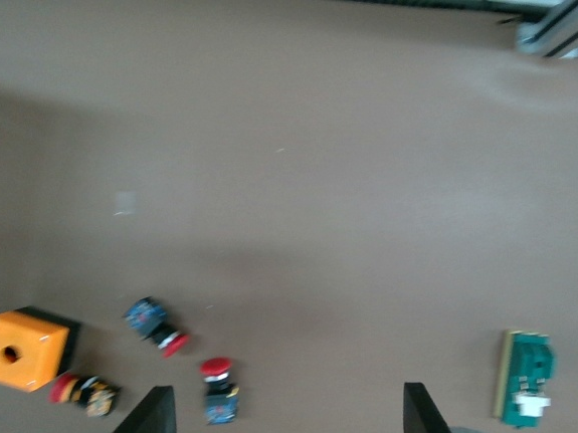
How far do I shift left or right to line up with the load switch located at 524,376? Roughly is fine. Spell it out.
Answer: Right twenty-seven centimetres
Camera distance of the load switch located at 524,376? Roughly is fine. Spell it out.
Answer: Forty-eight centimetres
